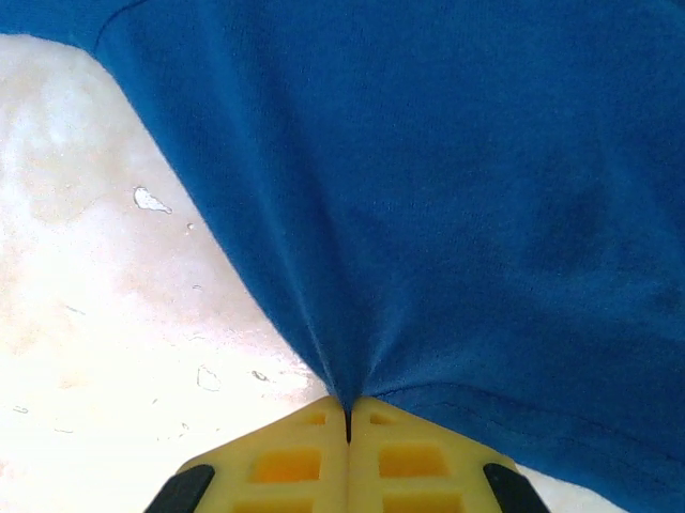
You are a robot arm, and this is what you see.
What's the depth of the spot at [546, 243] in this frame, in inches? 4.2
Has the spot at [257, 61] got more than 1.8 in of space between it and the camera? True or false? True
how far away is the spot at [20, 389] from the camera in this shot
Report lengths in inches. 5.3
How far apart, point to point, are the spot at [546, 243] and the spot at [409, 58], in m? 0.059
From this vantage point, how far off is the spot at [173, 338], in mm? 122
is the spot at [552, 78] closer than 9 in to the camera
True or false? True
